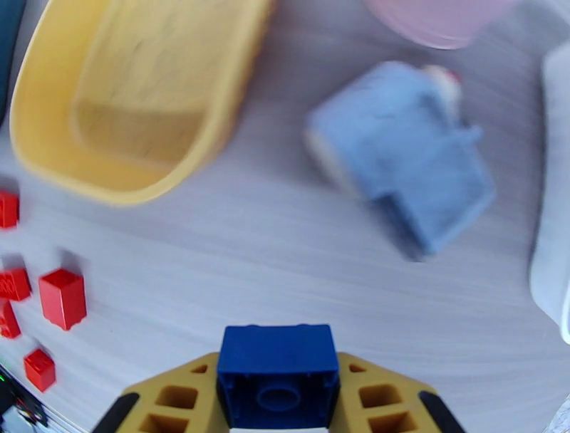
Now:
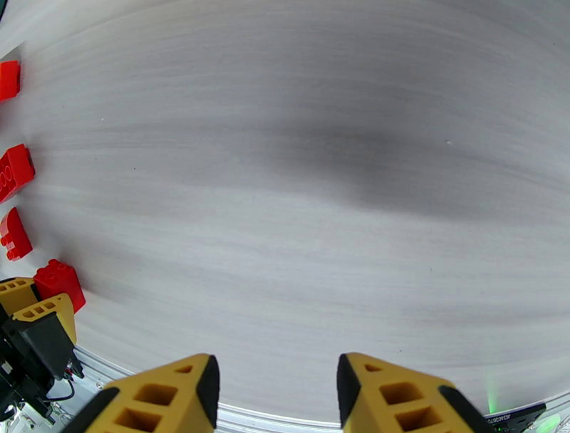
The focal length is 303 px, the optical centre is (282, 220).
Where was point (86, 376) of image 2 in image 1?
[50, 426]
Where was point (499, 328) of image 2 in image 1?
out of view
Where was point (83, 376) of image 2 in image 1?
[47, 426]
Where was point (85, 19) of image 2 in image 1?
[73, 206]
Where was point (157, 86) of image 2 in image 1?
[127, 292]
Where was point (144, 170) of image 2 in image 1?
[117, 335]
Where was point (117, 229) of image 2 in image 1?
[96, 357]
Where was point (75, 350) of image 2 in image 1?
[43, 406]
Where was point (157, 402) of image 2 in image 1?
on the gripper
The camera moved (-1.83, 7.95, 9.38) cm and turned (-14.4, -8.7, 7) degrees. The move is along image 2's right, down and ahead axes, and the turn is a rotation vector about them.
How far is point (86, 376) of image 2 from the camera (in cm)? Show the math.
Same point in image 1: (50, 426)
Lens distortion: too large to triangulate
Depth by eye ≈ 29.8 cm
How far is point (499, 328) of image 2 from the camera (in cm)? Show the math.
Same point in image 1: out of view, so can't triangulate
Depth by eye ≈ 14.7 cm
